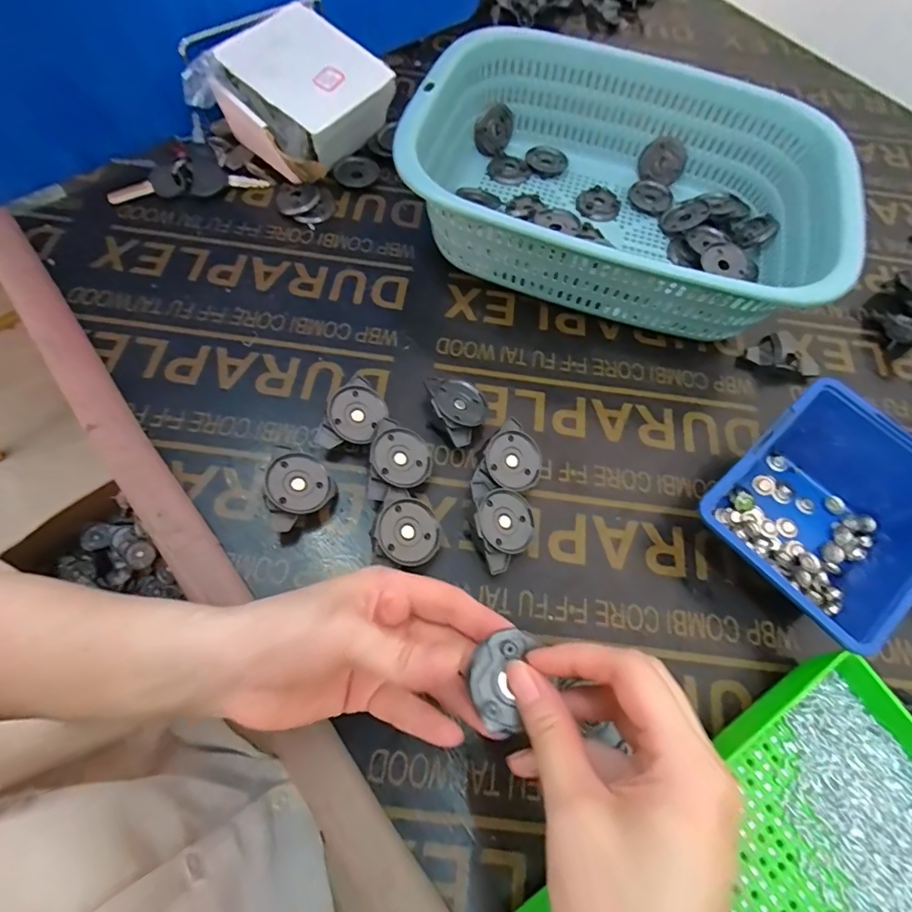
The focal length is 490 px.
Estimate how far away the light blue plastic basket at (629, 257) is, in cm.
41.5
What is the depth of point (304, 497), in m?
0.316
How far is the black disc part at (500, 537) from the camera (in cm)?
32.4
